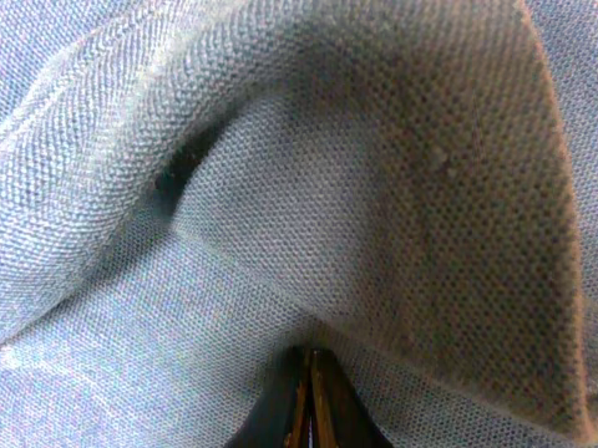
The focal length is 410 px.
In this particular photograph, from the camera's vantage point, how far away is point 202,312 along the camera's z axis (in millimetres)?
95

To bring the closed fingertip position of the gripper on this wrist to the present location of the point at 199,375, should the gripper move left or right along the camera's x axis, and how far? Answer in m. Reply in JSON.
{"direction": "left", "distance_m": 0.026}

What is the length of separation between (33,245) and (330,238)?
6.0 cm

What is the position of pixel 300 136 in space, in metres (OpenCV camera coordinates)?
(0.000, -0.017, 0.079)

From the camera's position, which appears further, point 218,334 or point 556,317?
point 218,334

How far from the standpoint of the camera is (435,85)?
2.71 inches

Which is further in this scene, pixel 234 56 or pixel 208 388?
pixel 208 388

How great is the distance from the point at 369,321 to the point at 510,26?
6.1 centimetres

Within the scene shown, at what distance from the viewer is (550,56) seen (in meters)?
0.081

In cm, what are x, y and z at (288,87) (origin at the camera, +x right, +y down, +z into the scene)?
(-0.2, -2.5, 7.5)

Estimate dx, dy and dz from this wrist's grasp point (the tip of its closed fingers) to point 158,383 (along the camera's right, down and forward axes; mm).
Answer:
(-36, 4, 4)

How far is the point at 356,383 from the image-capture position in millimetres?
93

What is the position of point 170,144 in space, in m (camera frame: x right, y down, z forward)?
(-0.025, -0.015, 0.077)

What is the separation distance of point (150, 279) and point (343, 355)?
0.158 ft

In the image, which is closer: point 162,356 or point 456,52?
point 456,52

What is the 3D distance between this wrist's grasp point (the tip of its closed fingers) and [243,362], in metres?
0.015

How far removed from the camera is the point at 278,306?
9.2cm

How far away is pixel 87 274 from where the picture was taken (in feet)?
0.308

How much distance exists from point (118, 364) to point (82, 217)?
4.0cm

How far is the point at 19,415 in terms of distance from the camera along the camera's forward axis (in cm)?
10.3

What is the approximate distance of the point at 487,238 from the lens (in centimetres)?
7.1

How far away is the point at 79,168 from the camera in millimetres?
80
